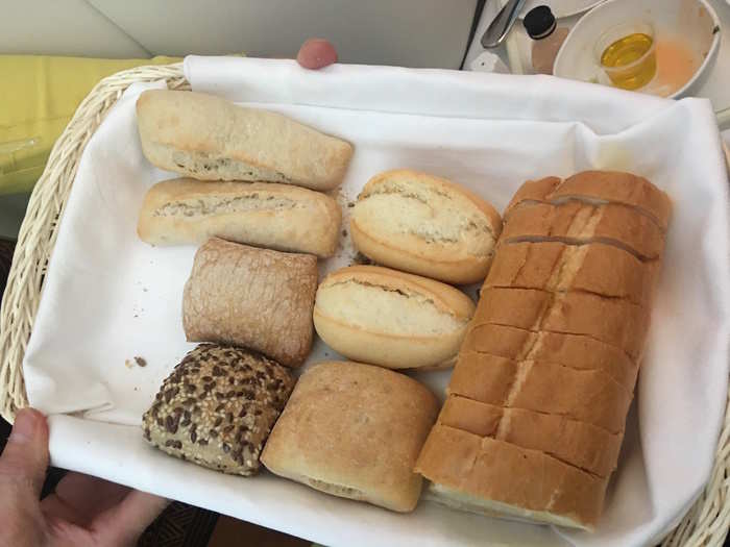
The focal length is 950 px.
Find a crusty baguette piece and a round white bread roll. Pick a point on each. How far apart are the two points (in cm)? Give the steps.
Crusty baguette piece: at (235, 142), depth: about 58.5 cm
Round white bread roll: at (391, 318), depth: about 53.9 cm
Gap in the image plane: about 14.2 cm
Depth gap = 58.5 - 53.9 = 4.6 cm
Total distance = sqrt(gap in the image plane^2 + depth gap^2) = sqrt(14.2^2 + 4.6^2) = 14.9 cm
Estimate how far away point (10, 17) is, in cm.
66.3
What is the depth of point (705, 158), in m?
0.51
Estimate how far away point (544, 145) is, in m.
0.56
